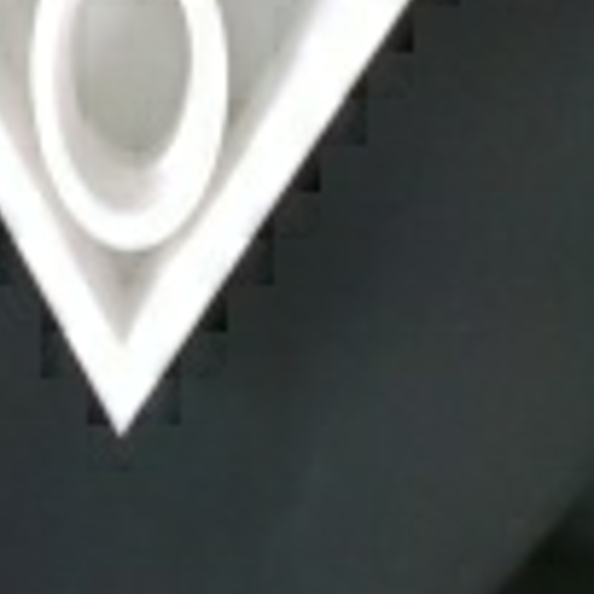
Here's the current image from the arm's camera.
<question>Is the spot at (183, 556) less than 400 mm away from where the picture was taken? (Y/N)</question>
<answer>Y</answer>
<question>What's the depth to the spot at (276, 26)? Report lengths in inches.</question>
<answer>about 7.2 in</answer>
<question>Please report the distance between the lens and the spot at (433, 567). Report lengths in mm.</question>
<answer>about 205 mm</answer>
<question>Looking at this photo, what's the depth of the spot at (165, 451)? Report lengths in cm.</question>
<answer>about 19.2 cm</answer>
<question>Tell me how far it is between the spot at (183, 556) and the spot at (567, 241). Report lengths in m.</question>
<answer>about 0.088 m</answer>
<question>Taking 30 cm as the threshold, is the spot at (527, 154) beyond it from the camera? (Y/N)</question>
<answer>N</answer>
